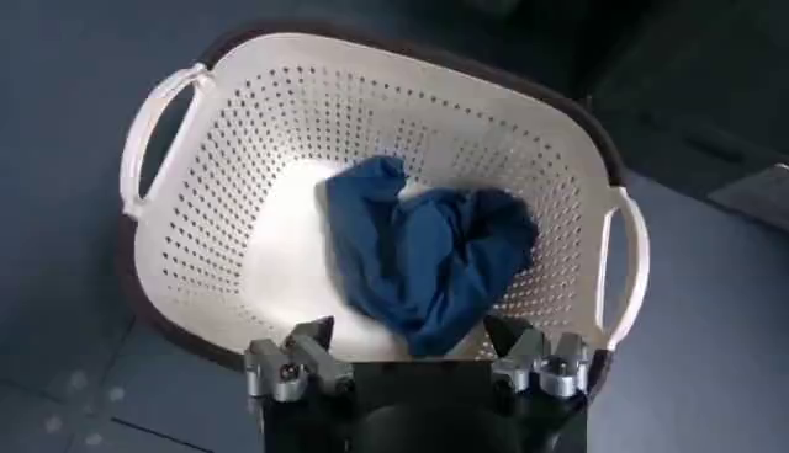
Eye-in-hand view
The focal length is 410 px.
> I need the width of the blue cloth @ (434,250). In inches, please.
10.2 in
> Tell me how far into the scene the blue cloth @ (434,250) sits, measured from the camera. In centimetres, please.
46.9 cm
